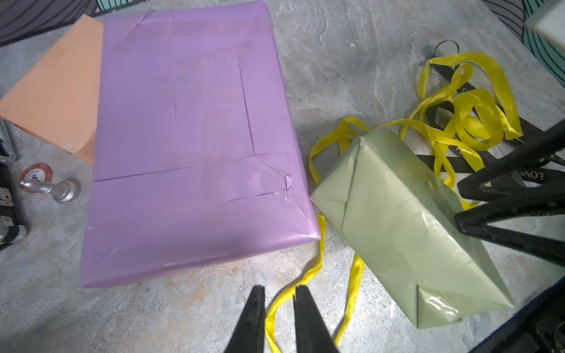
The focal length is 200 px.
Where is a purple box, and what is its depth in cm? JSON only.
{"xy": [199, 197], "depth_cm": 15.3}
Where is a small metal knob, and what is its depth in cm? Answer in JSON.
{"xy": [65, 191], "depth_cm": 26.0}
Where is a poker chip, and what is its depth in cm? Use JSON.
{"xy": [44, 171], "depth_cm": 28.0}
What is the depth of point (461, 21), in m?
0.41
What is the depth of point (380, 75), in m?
0.36
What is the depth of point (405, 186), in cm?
13.9
